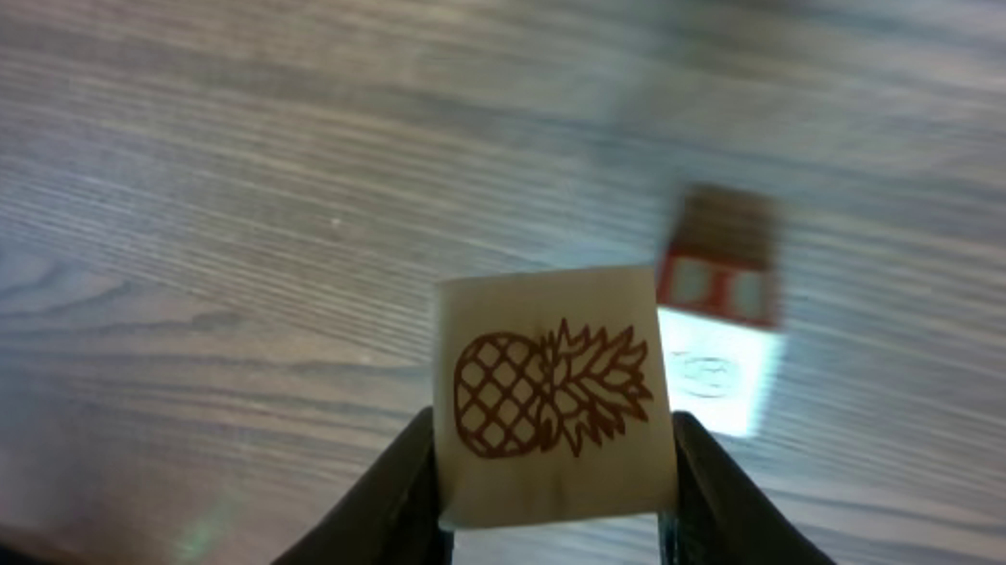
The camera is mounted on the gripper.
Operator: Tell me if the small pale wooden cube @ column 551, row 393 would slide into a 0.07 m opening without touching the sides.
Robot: Yep
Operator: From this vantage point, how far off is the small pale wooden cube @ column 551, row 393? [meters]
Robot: 0.080 m
